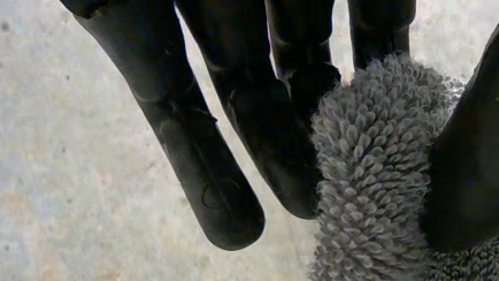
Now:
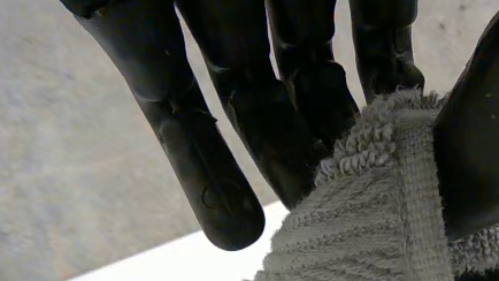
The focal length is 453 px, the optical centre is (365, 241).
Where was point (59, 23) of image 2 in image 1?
out of view
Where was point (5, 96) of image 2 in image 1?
out of view
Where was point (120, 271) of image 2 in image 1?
out of view
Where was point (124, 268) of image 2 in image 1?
out of view
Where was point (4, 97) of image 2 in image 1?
out of view
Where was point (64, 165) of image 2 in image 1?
out of view
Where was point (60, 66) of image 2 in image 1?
out of view
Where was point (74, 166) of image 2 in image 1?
out of view
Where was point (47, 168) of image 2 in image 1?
out of view
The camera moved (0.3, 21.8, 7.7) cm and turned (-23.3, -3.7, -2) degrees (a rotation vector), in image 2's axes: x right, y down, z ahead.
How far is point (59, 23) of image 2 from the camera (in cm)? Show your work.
Same point in image 1: out of view, so can't triangulate
Depth ~ 49.4 cm
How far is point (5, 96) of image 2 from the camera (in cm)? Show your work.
Same point in image 1: out of view, so can't triangulate
Depth ~ 49.7 cm
